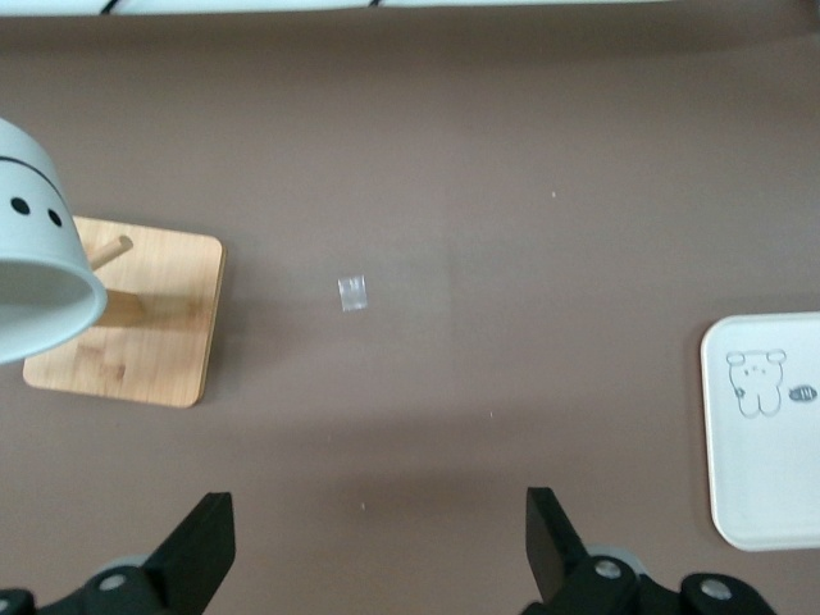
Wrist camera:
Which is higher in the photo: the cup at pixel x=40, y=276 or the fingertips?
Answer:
The cup at pixel x=40, y=276.
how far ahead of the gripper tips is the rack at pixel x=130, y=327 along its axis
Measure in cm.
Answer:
29.0 cm.
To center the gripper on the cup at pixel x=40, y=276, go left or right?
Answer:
Left.
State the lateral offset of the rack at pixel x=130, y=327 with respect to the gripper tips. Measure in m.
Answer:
Left by 0.251 m.
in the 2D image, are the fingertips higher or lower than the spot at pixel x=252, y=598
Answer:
Higher.
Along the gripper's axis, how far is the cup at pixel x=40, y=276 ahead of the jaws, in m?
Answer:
0.086 m.
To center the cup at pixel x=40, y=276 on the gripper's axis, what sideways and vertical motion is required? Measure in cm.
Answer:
Left by 17.5 cm and up by 7.3 cm.
